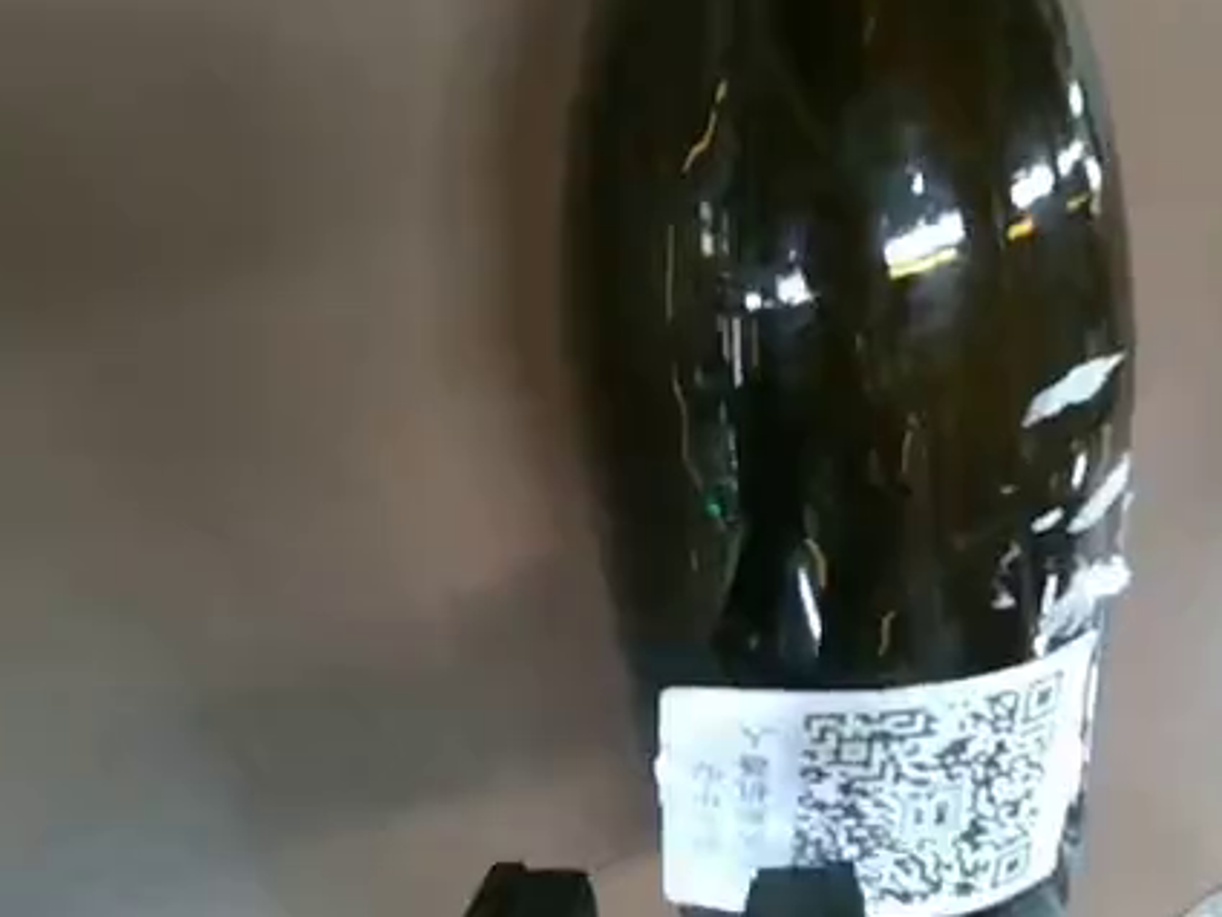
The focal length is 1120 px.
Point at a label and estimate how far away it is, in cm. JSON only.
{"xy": [906, 780], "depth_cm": 16.5}
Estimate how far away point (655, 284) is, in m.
0.139
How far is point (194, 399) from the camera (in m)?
0.164
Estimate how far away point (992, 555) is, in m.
0.149
